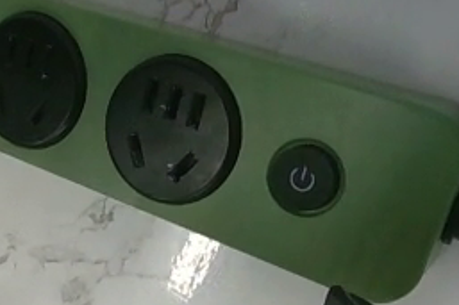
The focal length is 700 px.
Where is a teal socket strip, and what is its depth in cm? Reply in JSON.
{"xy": [395, 152], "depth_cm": 14.8}
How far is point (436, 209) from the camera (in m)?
0.15
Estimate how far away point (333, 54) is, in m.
0.18
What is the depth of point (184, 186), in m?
0.17
